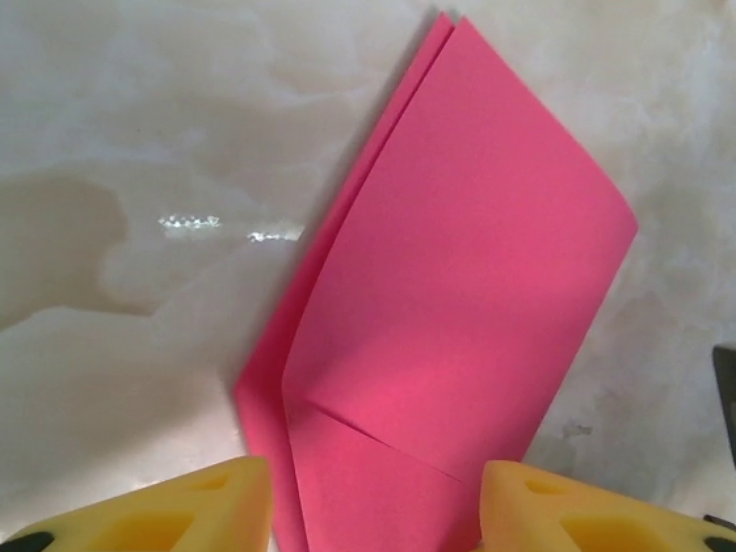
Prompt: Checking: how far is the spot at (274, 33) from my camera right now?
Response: Around 10.6 centimetres.

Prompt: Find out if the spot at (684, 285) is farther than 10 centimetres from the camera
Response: Yes.

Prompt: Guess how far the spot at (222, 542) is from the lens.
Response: Around 6.5 centimetres.

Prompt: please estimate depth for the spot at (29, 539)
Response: Around 6.1 centimetres.

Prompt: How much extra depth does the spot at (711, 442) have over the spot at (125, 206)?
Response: Around 12.0 centimetres.

